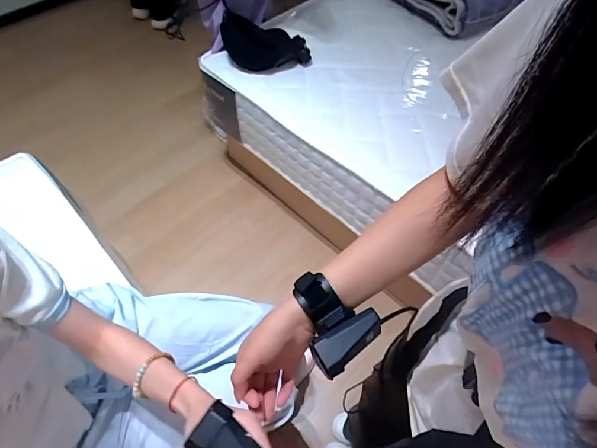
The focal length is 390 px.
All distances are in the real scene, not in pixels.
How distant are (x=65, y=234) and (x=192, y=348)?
0.678 meters

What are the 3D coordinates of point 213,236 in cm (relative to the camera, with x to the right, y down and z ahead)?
(-31.2, 4.5, 145.3)

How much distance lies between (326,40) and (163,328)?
1.039m

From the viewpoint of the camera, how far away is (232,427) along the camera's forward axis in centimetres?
30.5

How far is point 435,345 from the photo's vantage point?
0.467 m

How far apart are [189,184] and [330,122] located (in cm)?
69.6

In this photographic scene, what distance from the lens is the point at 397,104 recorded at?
1140 mm

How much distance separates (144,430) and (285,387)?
0.351 meters

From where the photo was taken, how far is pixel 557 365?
20.7cm

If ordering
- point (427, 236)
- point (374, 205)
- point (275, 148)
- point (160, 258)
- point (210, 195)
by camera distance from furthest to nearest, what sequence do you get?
1. point (210, 195)
2. point (160, 258)
3. point (275, 148)
4. point (374, 205)
5. point (427, 236)

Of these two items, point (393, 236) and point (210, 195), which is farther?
point (210, 195)

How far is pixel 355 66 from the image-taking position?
122.7cm

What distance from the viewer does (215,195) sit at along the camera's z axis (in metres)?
1.545

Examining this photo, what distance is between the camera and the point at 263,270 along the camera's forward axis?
1.410 m

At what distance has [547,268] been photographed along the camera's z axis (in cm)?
21.3

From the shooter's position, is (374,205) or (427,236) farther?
(374,205)

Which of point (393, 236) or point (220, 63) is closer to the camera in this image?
point (393, 236)

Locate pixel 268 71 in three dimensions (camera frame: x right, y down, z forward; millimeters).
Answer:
(-90, -466, 1218)

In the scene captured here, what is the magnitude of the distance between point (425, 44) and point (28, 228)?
1306 mm

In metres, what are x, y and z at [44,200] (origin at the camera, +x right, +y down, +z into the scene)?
(-0.702, -0.064, 1.109)

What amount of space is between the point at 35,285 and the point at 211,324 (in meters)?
0.360

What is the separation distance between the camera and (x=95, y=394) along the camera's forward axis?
617 mm

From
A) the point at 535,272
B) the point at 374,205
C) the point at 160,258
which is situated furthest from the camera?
the point at 160,258
